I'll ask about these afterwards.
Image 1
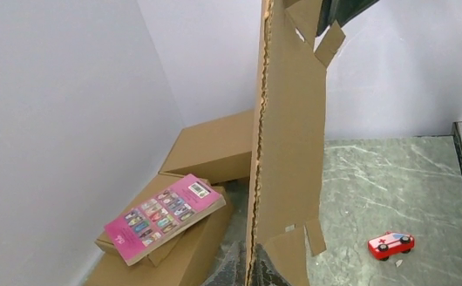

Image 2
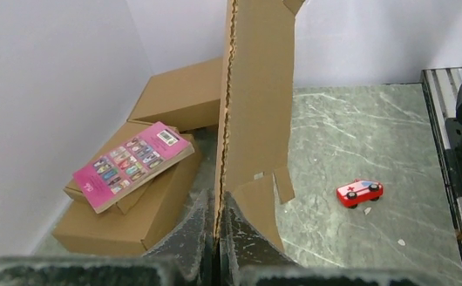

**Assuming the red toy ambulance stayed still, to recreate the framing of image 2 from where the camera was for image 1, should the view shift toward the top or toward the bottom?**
toward the bottom

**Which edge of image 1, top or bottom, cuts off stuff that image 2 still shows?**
bottom

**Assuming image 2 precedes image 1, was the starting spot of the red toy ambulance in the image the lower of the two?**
no

